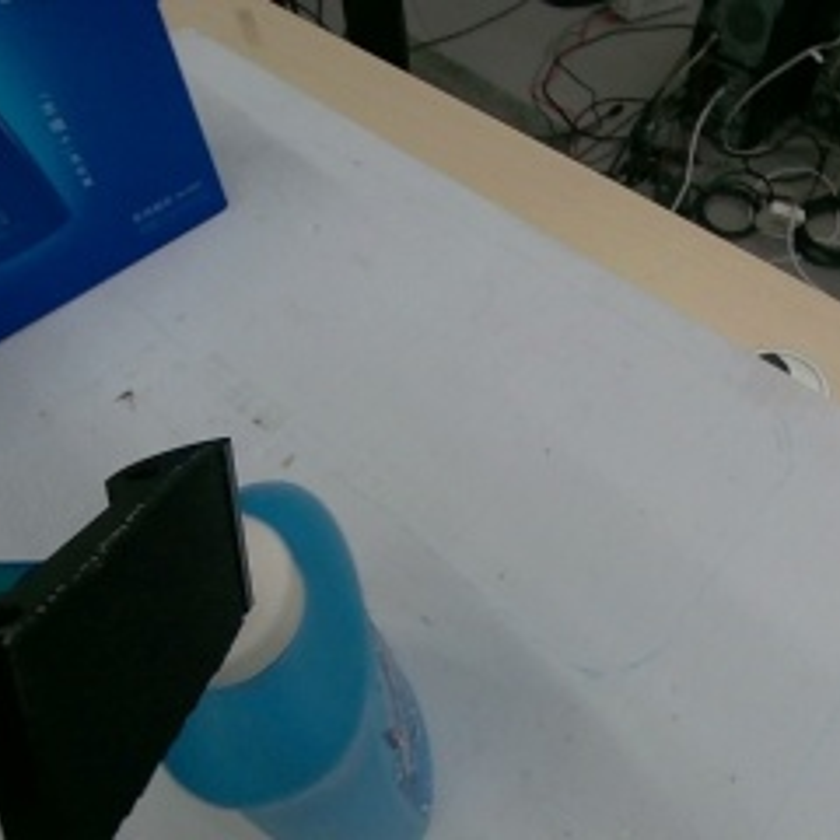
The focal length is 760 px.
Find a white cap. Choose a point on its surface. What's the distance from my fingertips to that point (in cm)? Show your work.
Where the fingertips would meet: at (577, 463), depth ≈ 11.2 cm
White cap: at (274, 621), depth ≈ 15.1 cm
Forward = object depth - fingertip depth = 15.1 - 11.2 = 3.9 cm
Right of the fingertips ≈ -5.7 cm
Down from the fingertips ≈ 3.4 cm
Total distance = √(forward² + right² + down²) = √(3.9² + (-5.7)² + 3.4²) = 7.7 cm
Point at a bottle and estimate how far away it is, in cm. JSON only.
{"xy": [299, 750], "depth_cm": 16.3}
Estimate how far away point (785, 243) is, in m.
1.547
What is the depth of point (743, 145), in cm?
166.5
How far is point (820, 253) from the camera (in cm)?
151.9
